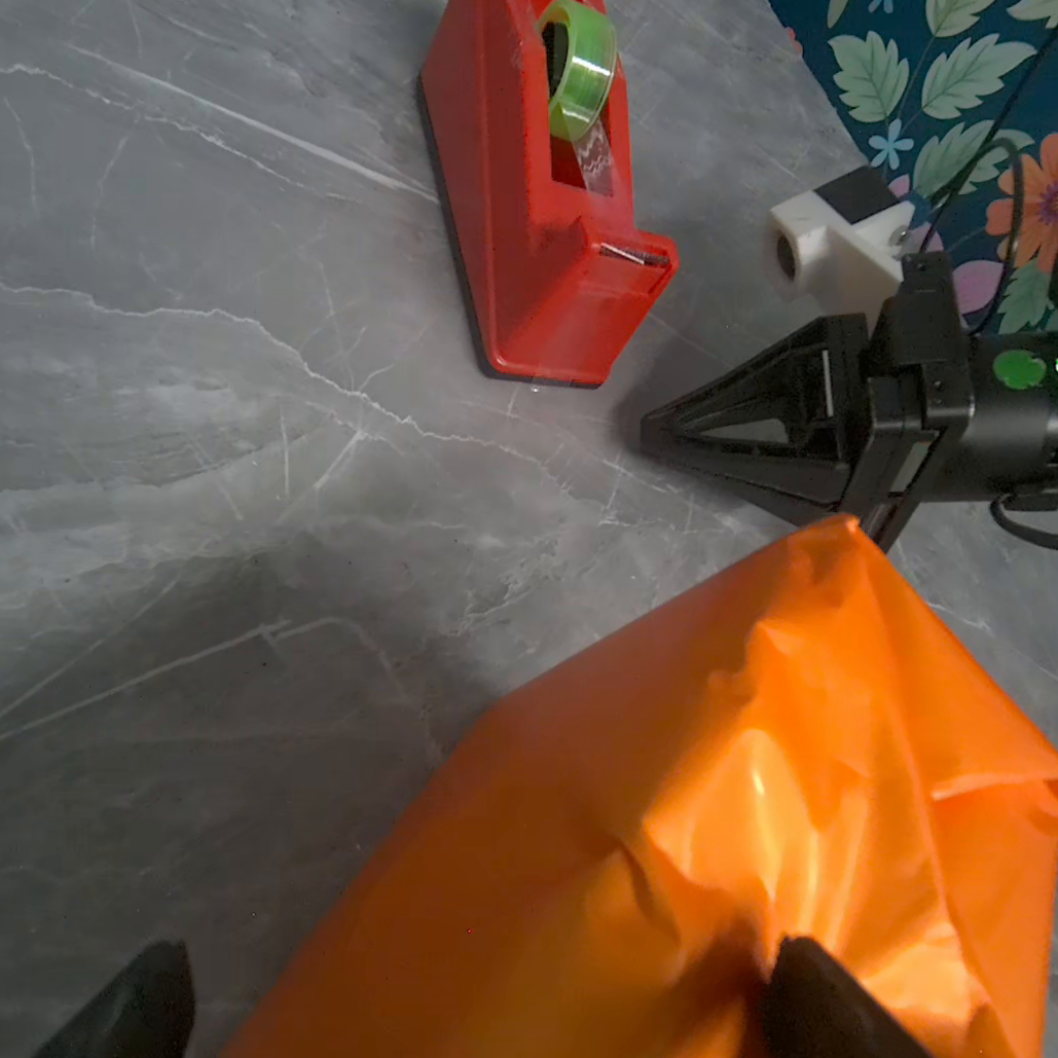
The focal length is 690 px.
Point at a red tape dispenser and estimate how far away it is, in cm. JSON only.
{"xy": [561, 269], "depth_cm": 24.3}
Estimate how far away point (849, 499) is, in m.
0.25
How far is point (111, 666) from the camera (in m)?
0.18
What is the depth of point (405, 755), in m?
0.21
